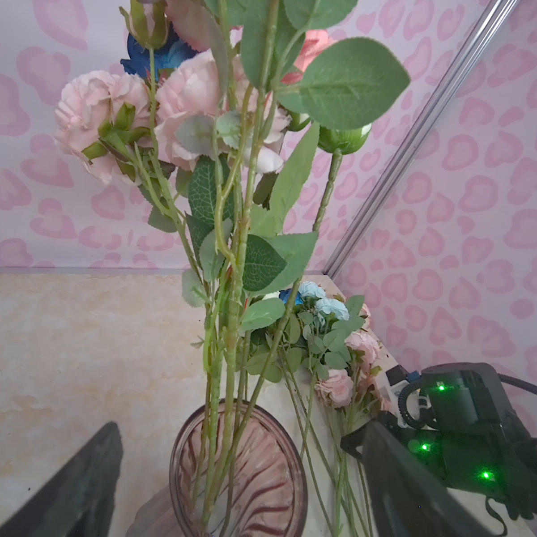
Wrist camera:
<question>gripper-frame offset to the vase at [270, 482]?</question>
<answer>1.0 inches right, then 5.8 inches down, then 2.8 inches forward</answer>
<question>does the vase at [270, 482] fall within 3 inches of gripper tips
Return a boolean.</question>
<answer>false</answer>
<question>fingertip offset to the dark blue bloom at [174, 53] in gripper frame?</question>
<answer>1.8 inches left, then 4.8 inches up, then 8.1 inches forward</answer>
